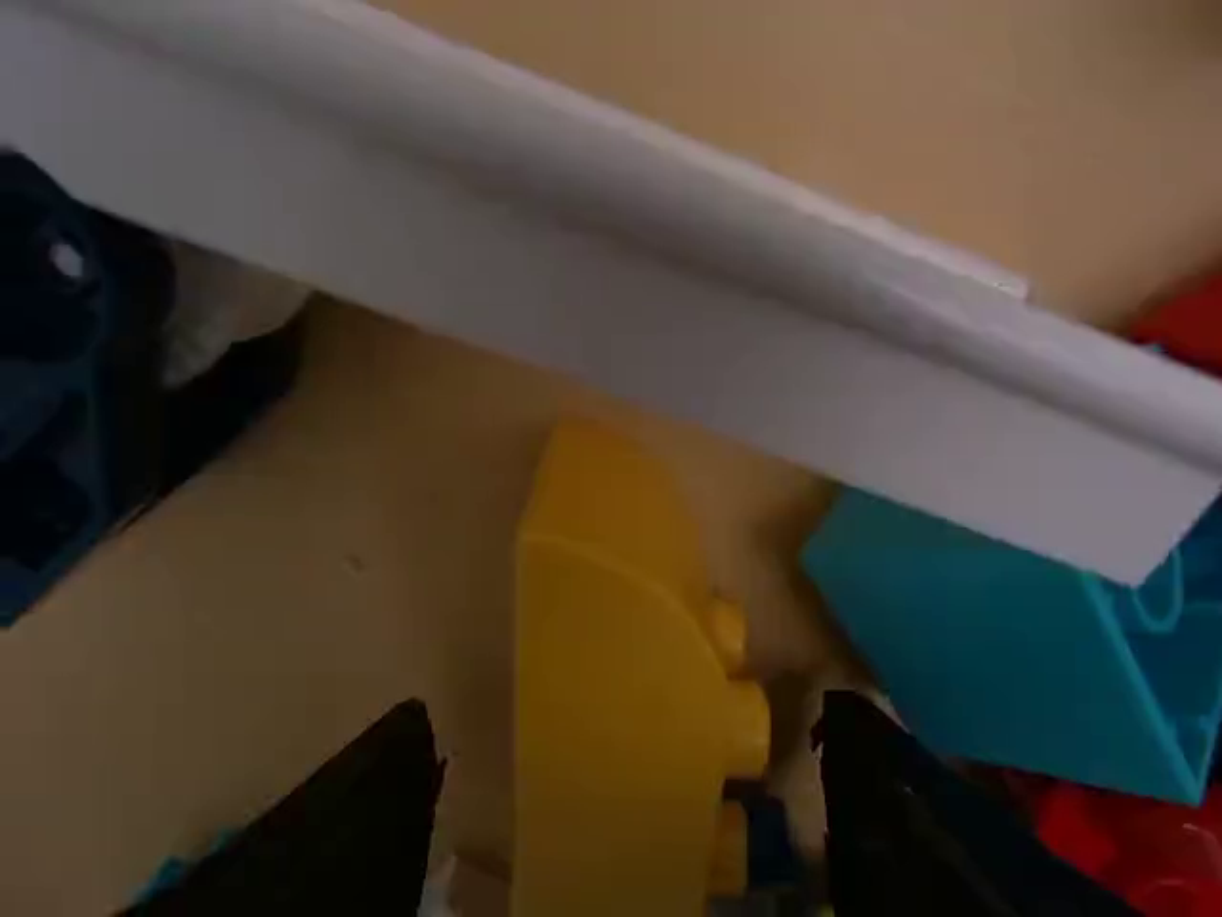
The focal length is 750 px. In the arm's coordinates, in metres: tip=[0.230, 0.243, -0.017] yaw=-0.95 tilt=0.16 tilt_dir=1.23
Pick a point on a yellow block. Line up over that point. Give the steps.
Yellow block: at (602, 707)
Spot straight below the gripper: (631, 736)
Offset right in the picture ≈ -0.001 m
Offset up in the picture ≈ 0.021 m
Picture right, in the arm's axes = (cos(yaw), sin(yaw)) = (cos(-0.95), sin(-0.95)) = (0.582, -0.813)
Picture up, in the arm's axes = (-sin(yaw), cos(yaw)) = (0.813, 0.582)
Move = offset right × picture right + offset up × picture up = -0.001 × (0.582, -0.813) + 0.021 × (0.813, 0.582) = (0.016, 0.013) m
Target = tip + move = (0.230, 0.243) + (0.016, 0.013) = (0.246, 0.256) m
Distance to move = √(0.016² + 0.013²) = 0.021 m
Already lined up (within 0.02 m)? 0.021 ≥ 0.02, so no
